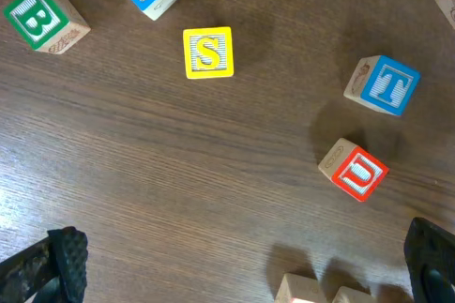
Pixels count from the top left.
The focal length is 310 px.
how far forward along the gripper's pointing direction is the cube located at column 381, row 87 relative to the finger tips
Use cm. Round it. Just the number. 12
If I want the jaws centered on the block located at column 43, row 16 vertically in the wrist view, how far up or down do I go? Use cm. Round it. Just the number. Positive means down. -6
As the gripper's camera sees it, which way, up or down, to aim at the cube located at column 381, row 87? up
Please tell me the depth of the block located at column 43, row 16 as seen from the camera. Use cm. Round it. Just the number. 19
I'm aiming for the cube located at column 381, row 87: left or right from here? right
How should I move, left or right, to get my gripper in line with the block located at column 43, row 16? left
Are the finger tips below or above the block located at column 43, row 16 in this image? below
